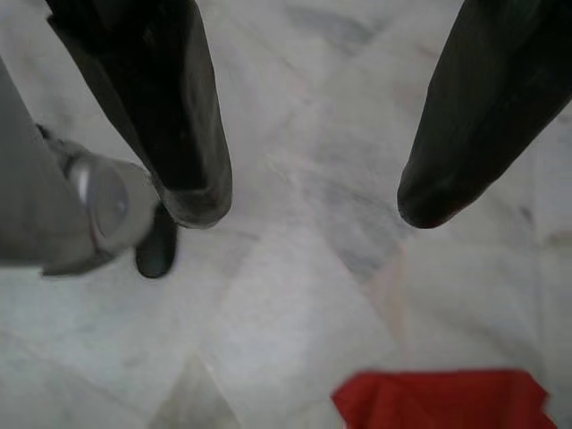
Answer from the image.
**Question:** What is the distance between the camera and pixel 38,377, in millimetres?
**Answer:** Approximately 554 millimetres.

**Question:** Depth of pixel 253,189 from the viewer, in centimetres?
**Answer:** Estimated at 61.8 centimetres.

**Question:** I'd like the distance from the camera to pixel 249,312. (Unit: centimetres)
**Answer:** It's about 59.1 centimetres away.

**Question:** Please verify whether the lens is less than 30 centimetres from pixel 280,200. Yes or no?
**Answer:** No

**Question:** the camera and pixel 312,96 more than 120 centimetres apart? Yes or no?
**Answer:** No

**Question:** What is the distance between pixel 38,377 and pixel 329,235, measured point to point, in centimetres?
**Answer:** Approximately 52.2 centimetres.

